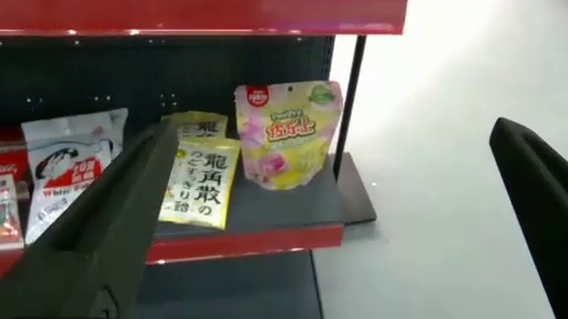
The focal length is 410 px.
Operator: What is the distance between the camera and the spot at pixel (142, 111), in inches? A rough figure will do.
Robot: Roughly 34 in.
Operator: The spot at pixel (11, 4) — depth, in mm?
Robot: About 358 mm from the camera.
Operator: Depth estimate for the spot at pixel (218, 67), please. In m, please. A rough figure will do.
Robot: The spot at pixel (218, 67) sits about 0.80 m away.
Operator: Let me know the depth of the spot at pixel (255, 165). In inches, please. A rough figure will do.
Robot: 29 in, roughly.
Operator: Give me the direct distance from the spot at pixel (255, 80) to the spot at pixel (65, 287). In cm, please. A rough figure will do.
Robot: It's about 79 cm.
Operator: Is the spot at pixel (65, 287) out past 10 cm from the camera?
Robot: no
